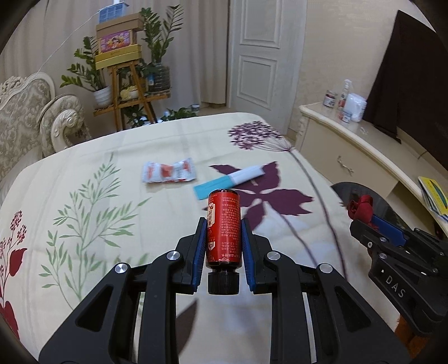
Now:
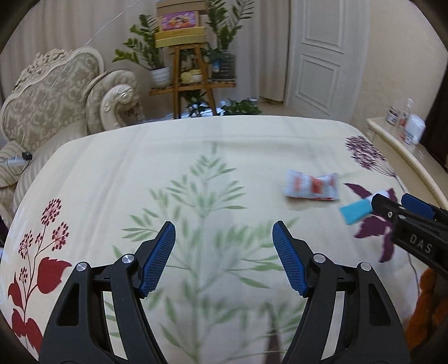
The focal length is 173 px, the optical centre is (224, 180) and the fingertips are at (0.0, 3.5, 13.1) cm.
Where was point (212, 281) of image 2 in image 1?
[90, 243]
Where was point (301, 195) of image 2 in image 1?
[153, 180]
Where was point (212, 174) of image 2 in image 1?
[105, 175]
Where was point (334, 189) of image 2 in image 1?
[188, 171]
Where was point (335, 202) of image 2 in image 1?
[191, 182]
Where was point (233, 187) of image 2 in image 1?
[114, 182]
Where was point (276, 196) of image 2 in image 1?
[141, 184]
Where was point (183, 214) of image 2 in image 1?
[83, 204]
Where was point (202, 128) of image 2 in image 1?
[111, 142]
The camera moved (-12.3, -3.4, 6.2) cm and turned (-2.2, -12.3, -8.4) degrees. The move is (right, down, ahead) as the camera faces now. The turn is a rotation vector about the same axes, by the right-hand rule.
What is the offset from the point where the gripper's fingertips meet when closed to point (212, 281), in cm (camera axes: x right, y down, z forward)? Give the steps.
Same point in image 1: (90, 243)
Lens distortion: too large to triangulate
Depth ≈ 12.2 cm
Right of the camera ≈ -1.0 cm
Down from the camera ≈ 8.1 cm
Offset = (right, down, depth) - fingertips = (-1.0, 8.1, 12.2) - (0.0, 3.5, 13.1) = (-1.0, 4.6, -0.9) cm
Between the fingers? no
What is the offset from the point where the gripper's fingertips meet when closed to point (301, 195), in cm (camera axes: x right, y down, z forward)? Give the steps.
Same point in image 1: (153, 180)
Lens distortion: too large to triangulate
Depth ≈ 17.0 cm
Right of the camera ≈ 8.1 cm
Down from the camera ≈ 1.6 cm
Offset = (right, down, depth) - fingertips = (8.1, 1.6, 17.0) - (0.0, 3.5, 13.1) = (8.1, -1.9, 3.9) cm
Between the fingers? no
